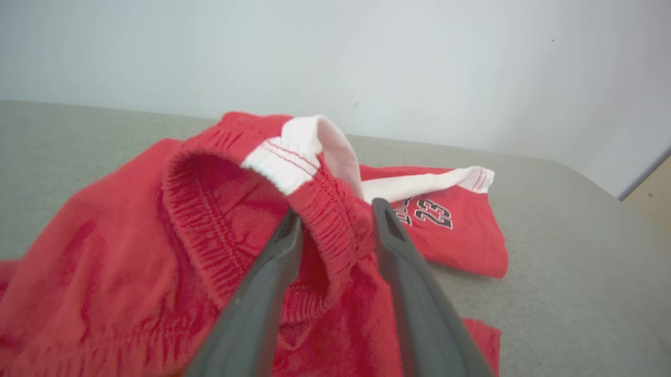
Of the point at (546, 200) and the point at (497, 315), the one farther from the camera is the point at (546, 200).
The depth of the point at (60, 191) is 6.1 in.
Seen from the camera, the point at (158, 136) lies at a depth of 9.1 in.
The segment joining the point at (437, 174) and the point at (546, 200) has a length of 7.8 in.
